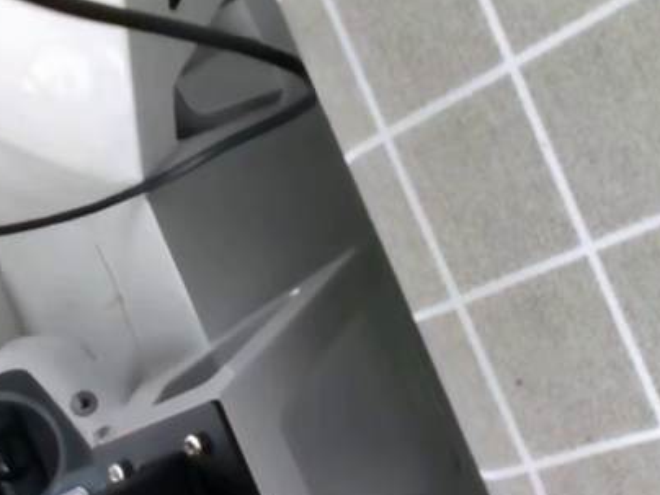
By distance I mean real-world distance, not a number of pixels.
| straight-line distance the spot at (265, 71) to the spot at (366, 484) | 19.1 centimetres. |
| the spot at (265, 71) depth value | 45.1 centimetres. |
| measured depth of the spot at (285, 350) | 35.4 centimetres. |
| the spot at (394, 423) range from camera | 42.7 centimetres. |
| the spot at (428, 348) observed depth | 25.9 centimetres. |
